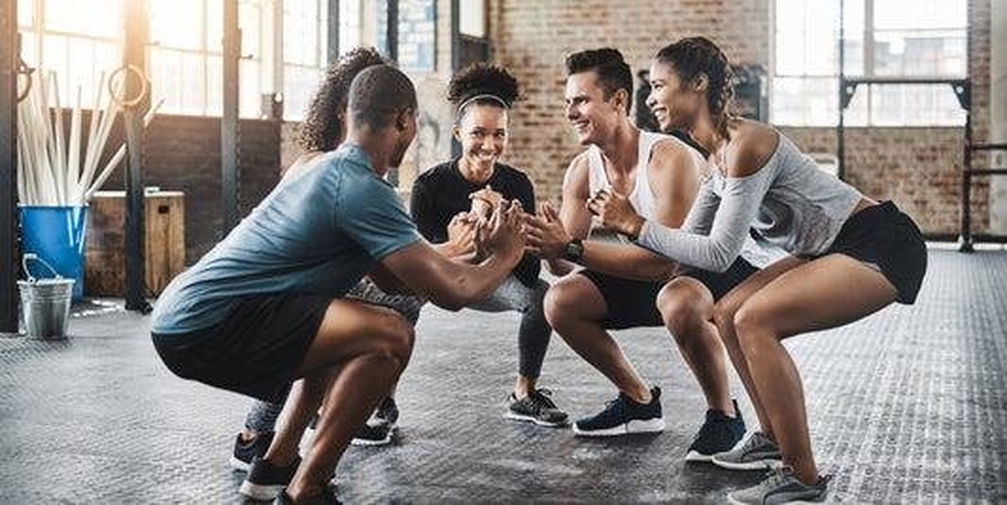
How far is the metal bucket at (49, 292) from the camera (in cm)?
519.5
